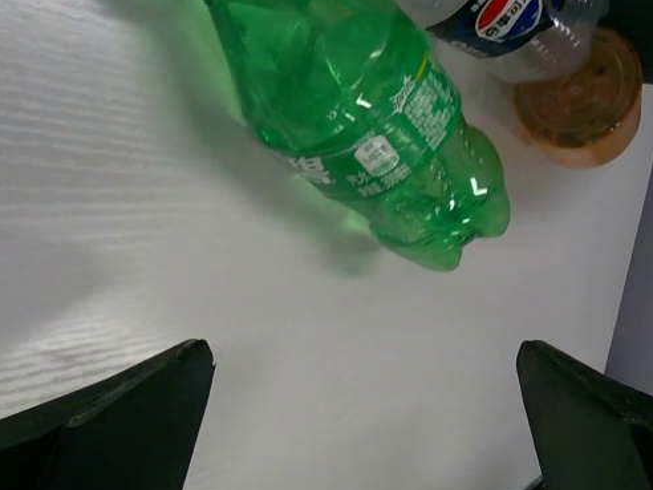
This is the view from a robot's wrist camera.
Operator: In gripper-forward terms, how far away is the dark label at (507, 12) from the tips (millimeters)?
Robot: 124 mm
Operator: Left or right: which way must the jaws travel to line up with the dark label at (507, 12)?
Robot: right
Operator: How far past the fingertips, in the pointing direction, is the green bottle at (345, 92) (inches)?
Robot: 2 in
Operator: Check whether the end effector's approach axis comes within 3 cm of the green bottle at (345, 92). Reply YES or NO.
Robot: NO
